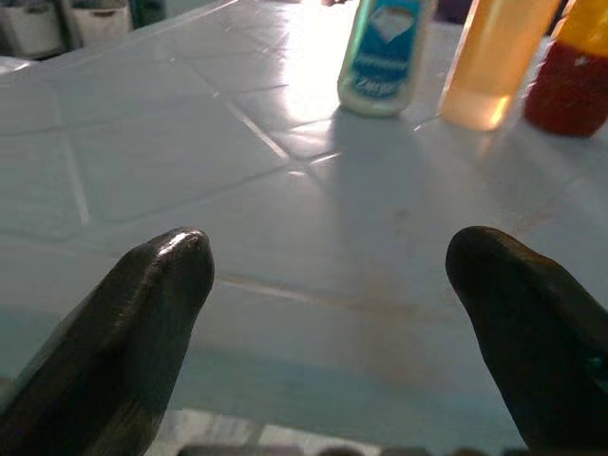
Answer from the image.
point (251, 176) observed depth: 8 inches.
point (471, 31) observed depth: 11 inches.
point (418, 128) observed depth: 11 inches.
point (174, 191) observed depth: 8 inches.
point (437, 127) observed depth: 12 inches.
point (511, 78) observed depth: 11 inches.
